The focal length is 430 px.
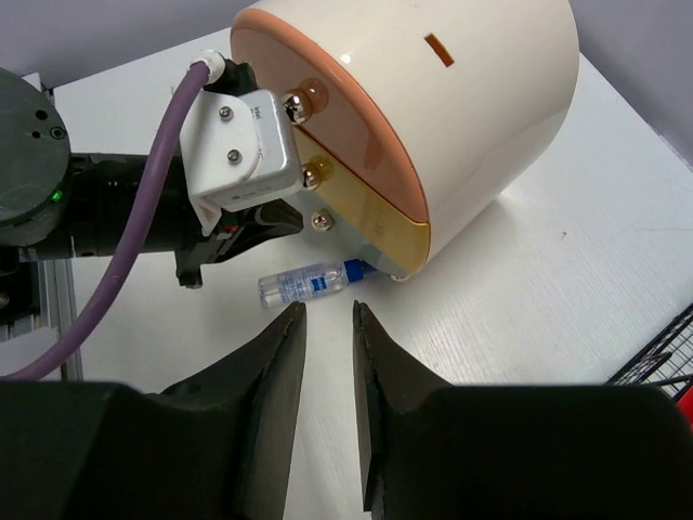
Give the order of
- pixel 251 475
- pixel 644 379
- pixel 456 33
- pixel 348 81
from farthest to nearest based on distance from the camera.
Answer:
pixel 644 379 → pixel 456 33 → pixel 348 81 → pixel 251 475

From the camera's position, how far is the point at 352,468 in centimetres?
38.0

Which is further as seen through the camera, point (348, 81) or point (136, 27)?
point (136, 27)

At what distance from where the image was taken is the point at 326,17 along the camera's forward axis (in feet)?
0.809

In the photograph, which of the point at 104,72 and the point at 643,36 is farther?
the point at 104,72

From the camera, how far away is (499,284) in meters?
0.438

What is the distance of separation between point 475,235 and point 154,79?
51.0 cm

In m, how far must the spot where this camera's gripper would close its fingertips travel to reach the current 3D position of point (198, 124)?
0.104

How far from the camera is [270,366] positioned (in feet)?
0.298

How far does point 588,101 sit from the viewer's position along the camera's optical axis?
52.2 centimetres

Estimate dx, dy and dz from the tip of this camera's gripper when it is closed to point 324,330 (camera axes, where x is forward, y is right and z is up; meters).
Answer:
(0.285, -0.017, -0.049)

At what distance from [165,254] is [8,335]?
191 millimetres

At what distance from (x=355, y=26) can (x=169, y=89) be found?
0.458 m

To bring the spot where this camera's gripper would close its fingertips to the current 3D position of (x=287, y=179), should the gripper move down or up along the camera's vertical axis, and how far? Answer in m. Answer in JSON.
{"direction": "up", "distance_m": 0.055}

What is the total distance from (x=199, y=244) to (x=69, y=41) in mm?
604

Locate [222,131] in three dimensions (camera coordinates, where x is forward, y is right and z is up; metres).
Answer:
(0.181, -0.053, 0.058)

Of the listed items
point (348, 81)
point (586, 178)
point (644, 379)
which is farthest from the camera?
point (586, 178)

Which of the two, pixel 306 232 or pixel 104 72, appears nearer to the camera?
pixel 306 232

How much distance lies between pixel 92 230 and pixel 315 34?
0.532ft

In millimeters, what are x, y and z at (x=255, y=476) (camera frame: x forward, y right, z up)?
(76, -17, -38)

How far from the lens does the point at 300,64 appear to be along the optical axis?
0.249 meters

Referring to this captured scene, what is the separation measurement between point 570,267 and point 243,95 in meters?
0.384

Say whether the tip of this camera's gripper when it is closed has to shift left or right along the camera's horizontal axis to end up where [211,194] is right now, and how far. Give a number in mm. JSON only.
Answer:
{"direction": "left", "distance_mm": 53}

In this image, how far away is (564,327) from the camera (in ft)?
1.356

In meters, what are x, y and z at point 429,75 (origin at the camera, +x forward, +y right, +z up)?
(0.243, 0.048, 0.110)

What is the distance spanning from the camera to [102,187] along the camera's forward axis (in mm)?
209

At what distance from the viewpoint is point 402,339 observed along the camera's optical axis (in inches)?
16.69
